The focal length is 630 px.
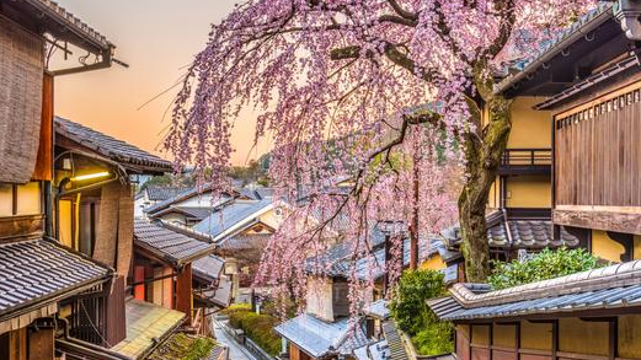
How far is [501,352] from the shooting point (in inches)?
356

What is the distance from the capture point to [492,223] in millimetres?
16642

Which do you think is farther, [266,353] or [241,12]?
[266,353]

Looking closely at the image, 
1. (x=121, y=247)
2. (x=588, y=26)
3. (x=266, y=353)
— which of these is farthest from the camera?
(x=266, y=353)

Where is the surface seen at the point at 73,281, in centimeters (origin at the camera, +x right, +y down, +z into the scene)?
(-296, 122, 778)

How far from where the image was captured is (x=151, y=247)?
15.2m

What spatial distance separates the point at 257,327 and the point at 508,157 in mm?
25054

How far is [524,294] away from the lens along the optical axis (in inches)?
271

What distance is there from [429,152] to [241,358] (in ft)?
88.3

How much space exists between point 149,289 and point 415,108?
8.88 m

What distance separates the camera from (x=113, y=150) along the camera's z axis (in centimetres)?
1041

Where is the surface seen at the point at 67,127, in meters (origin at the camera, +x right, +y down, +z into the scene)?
(-4.26, -0.89, 10.85)

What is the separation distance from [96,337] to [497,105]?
7.87 metres

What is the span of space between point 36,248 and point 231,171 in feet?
9.35

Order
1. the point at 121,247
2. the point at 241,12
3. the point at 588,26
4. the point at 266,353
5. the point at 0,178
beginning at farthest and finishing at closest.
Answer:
the point at 266,353
the point at 121,247
the point at 241,12
the point at 0,178
the point at 588,26

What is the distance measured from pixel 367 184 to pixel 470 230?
2.17 m

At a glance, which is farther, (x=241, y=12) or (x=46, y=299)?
(x=241, y=12)

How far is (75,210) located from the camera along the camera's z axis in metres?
11.1

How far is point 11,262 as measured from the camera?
7.60 m

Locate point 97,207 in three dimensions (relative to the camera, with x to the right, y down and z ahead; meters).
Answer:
(-4.09, 0.49, 11.86)

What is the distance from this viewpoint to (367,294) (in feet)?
54.9

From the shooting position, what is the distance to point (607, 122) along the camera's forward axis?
24.7ft
